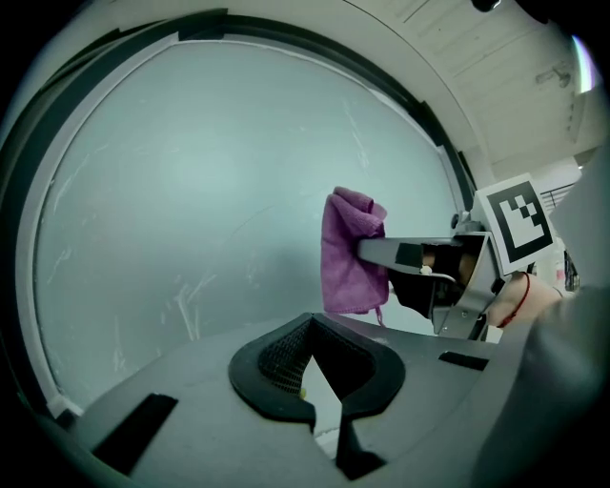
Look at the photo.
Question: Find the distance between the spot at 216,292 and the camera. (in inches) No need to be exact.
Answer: Around 6 inches.

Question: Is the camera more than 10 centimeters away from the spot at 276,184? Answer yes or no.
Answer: Yes.

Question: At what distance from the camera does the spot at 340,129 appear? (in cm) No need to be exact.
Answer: The camera is 30 centimeters from the spot at 340,129.

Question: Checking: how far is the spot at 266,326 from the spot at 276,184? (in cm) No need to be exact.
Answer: Estimated: 21 centimeters.

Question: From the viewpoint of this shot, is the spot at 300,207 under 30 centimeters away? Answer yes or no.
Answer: Yes.

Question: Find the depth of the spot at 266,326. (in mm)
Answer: About 179 millimeters.

